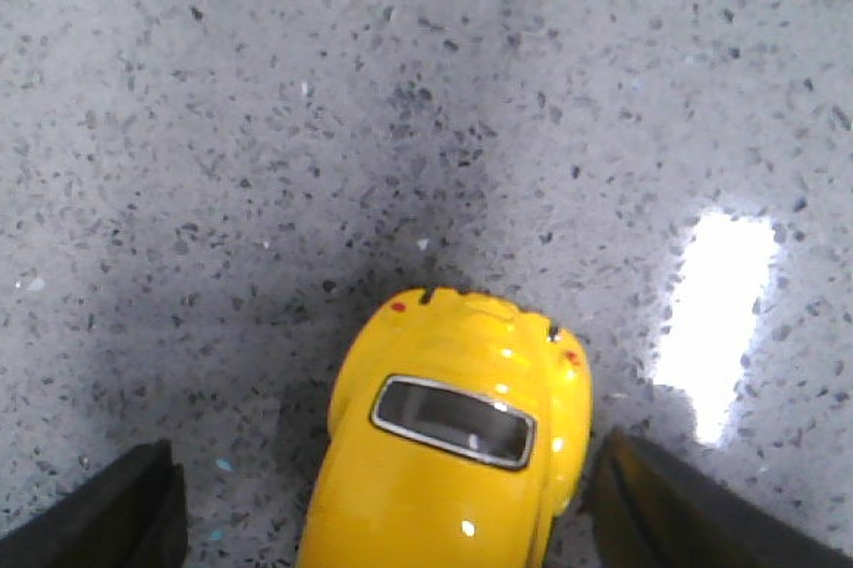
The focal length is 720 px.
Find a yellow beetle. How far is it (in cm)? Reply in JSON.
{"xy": [460, 417], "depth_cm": 11.3}
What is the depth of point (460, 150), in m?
0.145
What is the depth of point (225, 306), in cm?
15.5
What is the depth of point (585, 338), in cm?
14.1
